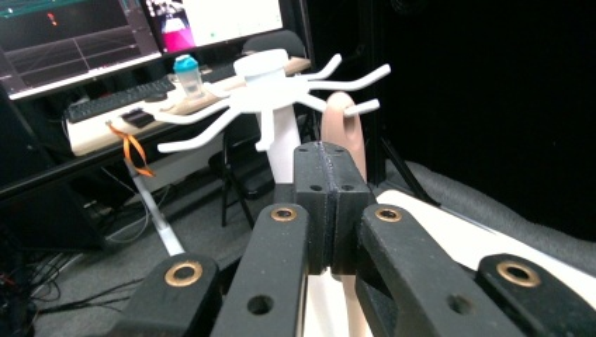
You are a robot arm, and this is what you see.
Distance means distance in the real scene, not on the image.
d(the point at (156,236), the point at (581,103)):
194.7 cm
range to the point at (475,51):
113.5 cm
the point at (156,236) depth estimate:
170.1 cm
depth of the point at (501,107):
117.0 cm
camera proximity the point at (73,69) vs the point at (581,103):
The point at (581,103)
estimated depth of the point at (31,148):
114.8 cm
